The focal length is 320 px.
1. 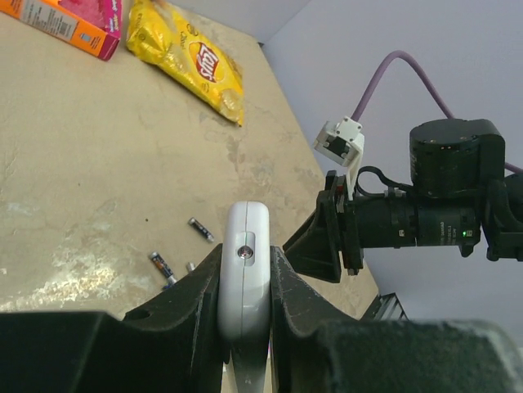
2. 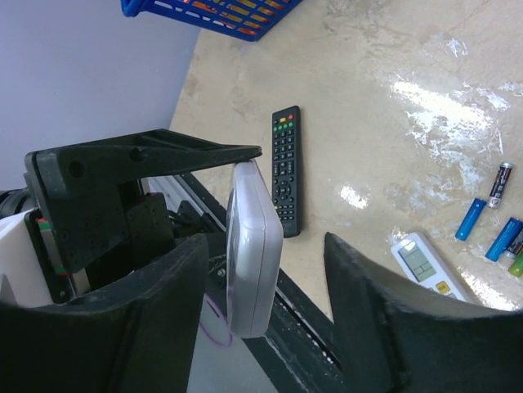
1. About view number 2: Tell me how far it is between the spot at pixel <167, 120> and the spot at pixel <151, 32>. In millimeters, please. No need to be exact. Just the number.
182
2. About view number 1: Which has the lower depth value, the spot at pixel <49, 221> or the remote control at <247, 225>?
remote control at <247, 225>
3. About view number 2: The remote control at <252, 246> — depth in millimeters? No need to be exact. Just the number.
119
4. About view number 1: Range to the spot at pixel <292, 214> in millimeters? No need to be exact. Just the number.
607
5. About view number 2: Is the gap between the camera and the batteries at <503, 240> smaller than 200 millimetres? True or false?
false
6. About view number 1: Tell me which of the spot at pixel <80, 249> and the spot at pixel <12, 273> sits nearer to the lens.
spot at pixel <12, 273>
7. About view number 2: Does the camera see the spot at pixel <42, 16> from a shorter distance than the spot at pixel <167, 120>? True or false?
true
